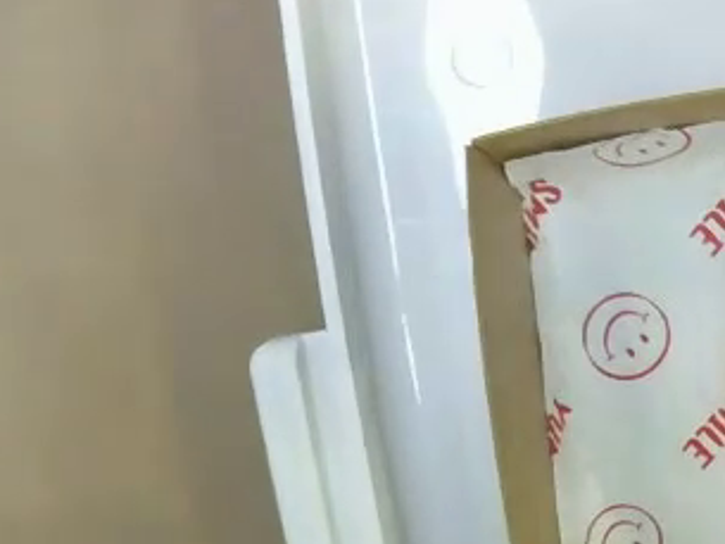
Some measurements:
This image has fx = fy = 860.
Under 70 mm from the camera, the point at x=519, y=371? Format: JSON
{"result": false}
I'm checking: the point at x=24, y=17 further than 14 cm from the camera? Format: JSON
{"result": true}
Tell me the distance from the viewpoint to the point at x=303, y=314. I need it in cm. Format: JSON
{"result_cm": 19.1}
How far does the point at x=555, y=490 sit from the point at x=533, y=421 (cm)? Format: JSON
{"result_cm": 1.6}
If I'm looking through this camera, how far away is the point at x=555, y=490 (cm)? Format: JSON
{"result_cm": 16.9}
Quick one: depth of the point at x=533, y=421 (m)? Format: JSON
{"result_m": 0.166}
